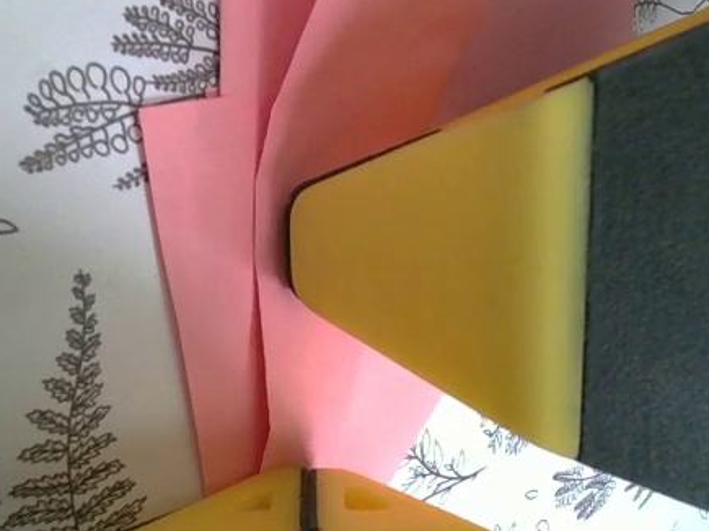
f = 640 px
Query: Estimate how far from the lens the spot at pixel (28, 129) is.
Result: roughly 62 mm
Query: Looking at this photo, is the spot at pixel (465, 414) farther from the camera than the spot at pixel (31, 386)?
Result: yep
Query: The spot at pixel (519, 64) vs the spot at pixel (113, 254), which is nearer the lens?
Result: the spot at pixel (113, 254)
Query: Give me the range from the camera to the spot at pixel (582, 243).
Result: roughly 59 mm
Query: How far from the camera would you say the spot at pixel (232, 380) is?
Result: roughly 84 mm
